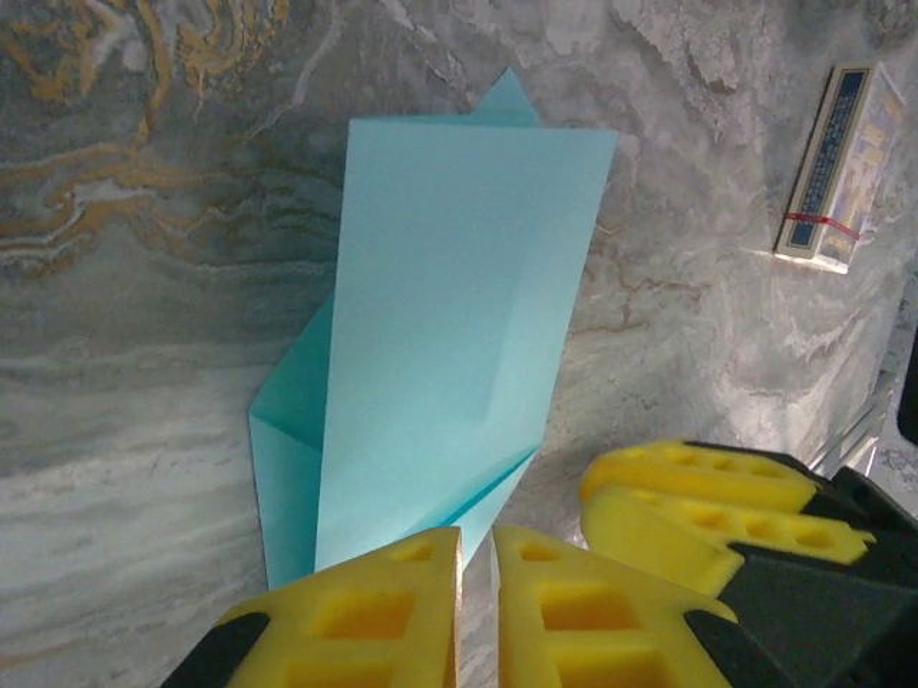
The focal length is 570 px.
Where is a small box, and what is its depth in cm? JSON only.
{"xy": [839, 165], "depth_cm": 25.2}
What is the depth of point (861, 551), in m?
0.13
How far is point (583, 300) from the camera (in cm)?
18.4
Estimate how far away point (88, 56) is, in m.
0.09
